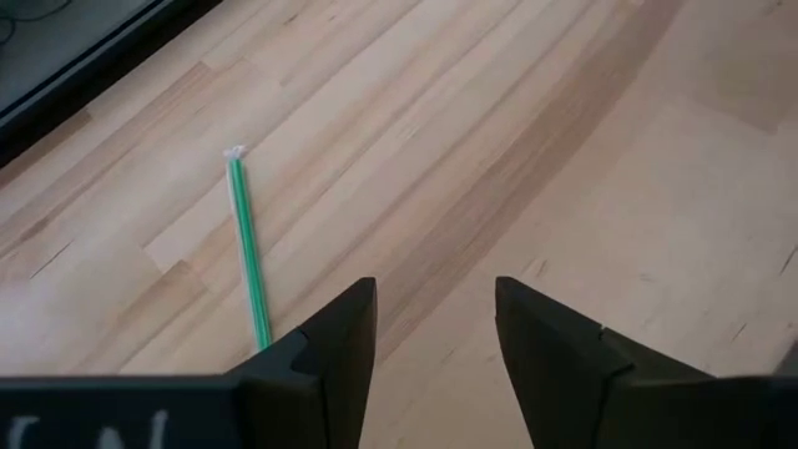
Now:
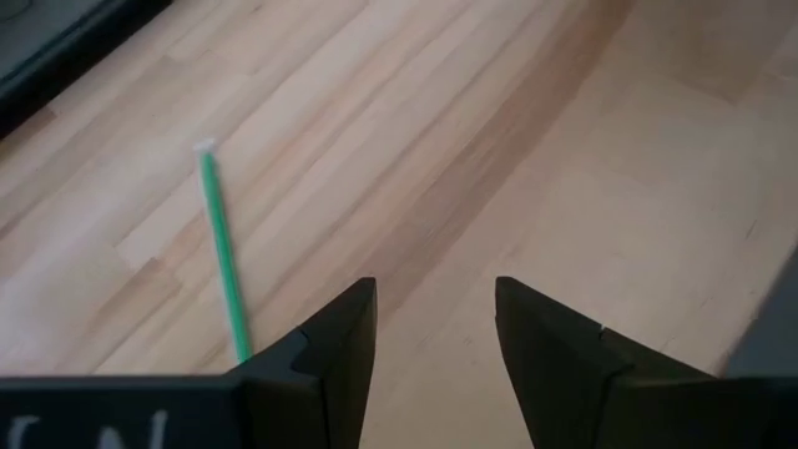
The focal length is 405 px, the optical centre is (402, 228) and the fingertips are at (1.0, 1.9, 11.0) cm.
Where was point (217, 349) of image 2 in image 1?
[242, 353]
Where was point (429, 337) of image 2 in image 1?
[450, 353]
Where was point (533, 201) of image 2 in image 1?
[562, 220]
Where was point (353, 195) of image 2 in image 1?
[381, 206]
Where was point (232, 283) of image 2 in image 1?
[258, 289]
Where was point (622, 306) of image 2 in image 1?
[652, 330]
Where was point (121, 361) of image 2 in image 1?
[145, 362]
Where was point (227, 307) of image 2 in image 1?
[252, 312]
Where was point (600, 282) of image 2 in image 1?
[629, 304]
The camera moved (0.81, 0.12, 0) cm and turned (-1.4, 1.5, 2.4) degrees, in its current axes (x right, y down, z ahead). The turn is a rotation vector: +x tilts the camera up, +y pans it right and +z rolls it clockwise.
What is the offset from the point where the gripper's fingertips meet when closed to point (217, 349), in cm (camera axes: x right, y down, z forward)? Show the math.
Same point in image 1: (242, 353)
Lens distortion: small
Corrected for the turn = (242, 353) rotated by (1.4, -1.5, -2.4) degrees = (236, 350)
Shift in x = 236 - 217 = 19 px
Pixels from centre = 236 - 402 = -166 px
Depth = (focal length * move right - pixels from centre * move ahead) / shift = (405 * 0.81 - (-166) * 0) / 19 = (328.05 - 0) / 19 = 328.05 / 19 = 17.3 cm
Right of the camera = (x - centre x) * depth / focal length = (217 - 402) * 17.3 / 405 = -7.9 cm
Down from the camera = (y - centre y) * depth / focal length = (349 - 228) * 17.3 / 405 = 5.2 cm
Offset = (right, down, depth) - fingertips = (-7.9, 5.2, 17.3) - (1.0, 1.9, 11.0) = (-8.9, 3.3, 6.3) cm
If I closed now, would that point be between the fingertips? no
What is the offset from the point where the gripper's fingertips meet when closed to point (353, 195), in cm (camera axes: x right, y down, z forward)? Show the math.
Same point in image 1: (381, 206)
Lens distortion: small
Corrected for the turn = (381, 206) rotated by (1.4, -1.5, -2.4) degrees = (369, 197)
Shift in x = 369 - 353 = 16 px
Pixels from centre = 369 - 402 = -33 px
Depth = (focal length * move right - pixels from centre * move ahead) / shift = (405 * 0.81 - (-33) * 0) / 16 = (328.05 - 0) / 16 = 328.05 / 16 = 20.5 cm
Right of the camera = (x - centre x) * depth / focal length = (353 - 402) * 20.5 / 405 = -2.5 cm
Down from the camera = (y - centre y) * depth / focal length = (195 - 228) * 20.5 / 405 = -1.7 cm
Offset = (right, down, depth) - fingertips = (-2.5, -1.7, 20.5) - (1.0, 1.9, 11.0) = (-3.5, -3.6, 9.5) cm
If I closed now, would that point be between the fingertips? no
